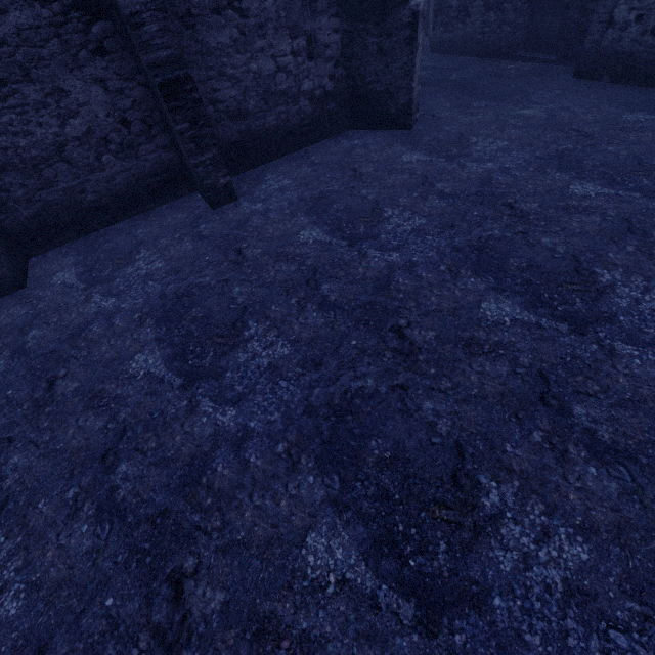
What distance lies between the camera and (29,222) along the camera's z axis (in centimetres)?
643

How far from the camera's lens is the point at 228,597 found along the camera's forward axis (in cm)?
265

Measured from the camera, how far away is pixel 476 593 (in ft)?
8.04

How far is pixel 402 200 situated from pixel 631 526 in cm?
541

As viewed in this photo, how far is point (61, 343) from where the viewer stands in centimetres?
494

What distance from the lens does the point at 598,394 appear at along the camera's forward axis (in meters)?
3.27

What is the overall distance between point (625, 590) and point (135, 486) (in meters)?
4.23

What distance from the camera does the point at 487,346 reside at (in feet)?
12.5

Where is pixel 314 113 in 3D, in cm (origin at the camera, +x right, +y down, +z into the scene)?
(-31, -526, 804)

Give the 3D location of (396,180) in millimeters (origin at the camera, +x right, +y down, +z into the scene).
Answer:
(1402, -2980, 6645)

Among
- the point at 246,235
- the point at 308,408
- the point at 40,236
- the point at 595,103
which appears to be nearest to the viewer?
the point at 308,408

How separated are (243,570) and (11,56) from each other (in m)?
7.92

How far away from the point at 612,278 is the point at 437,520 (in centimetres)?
380

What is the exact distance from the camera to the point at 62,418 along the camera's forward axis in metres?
4.04

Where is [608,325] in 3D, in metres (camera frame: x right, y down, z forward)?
(3.22, -0.02, 3.76)

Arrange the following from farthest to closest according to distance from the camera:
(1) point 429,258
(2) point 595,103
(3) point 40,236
1. (2) point 595,103
2. (3) point 40,236
3. (1) point 429,258

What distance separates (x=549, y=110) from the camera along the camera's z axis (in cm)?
776

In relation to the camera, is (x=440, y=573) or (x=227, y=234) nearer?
(x=440, y=573)

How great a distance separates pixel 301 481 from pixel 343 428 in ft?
2.16

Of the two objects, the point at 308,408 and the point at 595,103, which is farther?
the point at 595,103

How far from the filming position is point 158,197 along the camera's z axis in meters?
7.34

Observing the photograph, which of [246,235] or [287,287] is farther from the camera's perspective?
[246,235]

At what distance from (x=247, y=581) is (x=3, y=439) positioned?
358cm
